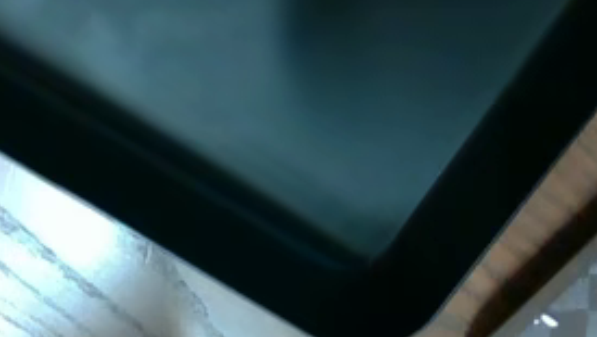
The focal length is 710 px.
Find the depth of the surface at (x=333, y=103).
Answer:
Around 22.6 cm.
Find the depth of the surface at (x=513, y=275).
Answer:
Around 24.4 cm.
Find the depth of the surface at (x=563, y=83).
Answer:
Around 21.5 cm.
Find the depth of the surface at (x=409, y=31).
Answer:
Around 22.1 cm.
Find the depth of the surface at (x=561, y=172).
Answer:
Around 23.5 cm.
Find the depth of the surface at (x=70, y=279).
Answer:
Around 24.2 cm.
